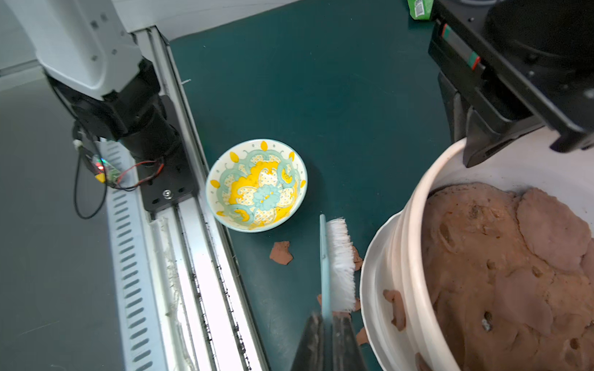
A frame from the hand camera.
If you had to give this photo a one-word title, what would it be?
Cleanup
What distance separates the yellow patterned plate seen at x=257, y=185 from the camera? (Unit: centimetres) Format: JSON
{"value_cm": 36.7}
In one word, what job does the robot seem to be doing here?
Sweeping
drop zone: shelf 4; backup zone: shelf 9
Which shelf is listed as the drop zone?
The drop zone is shelf 4.
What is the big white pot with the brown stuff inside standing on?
The pot is standing on a white saucer.
